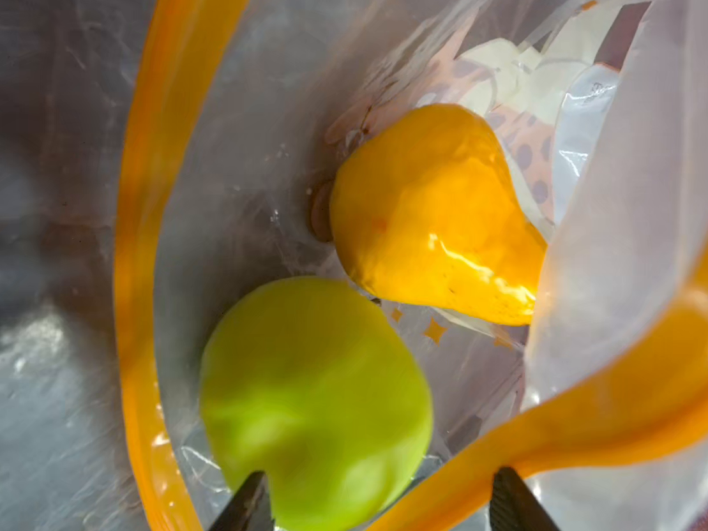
> Of the pear at (x=430, y=211) and the green fruit at (x=315, y=397), how many sit further right in the photo than the green fruit at (x=315, y=397): none or one?
one
> Suppose the pear at (x=430, y=211) is moved to where the green fruit at (x=315, y=397) now sits. Which way does it go in the image, left or right?
left
> Measuring distance in pixels from the image's bottom edge, which of the pear at (x=430, y=211) or the green fruit at (x=315, y=397) is closer?
the green fruit
